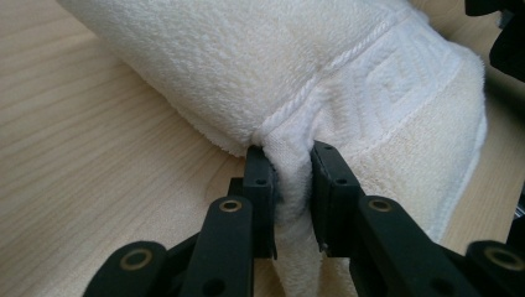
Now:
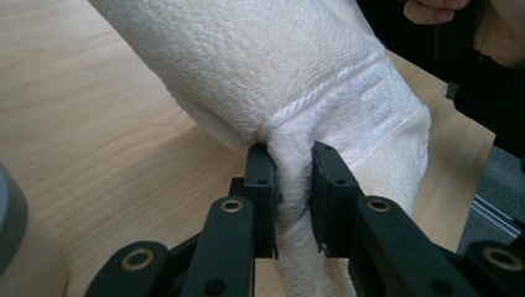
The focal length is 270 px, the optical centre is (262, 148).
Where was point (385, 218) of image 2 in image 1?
on the gripper
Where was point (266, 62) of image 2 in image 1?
moved
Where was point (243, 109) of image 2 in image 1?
moved
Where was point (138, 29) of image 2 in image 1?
moved
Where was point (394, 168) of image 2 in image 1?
moved
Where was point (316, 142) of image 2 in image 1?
moved
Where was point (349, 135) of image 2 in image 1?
moved
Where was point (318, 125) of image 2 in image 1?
moved
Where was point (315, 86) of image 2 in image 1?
moved
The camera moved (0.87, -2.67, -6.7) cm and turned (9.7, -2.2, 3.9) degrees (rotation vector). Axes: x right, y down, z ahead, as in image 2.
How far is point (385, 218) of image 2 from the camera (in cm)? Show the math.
Match in image 1: it moves with the camera, so can't triangulate
Depth by eye ~ 6.5 cm
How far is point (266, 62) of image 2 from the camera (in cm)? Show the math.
Match in image 1: it moved, so can't triangulate
Depth by eye ~ 9.7 cm
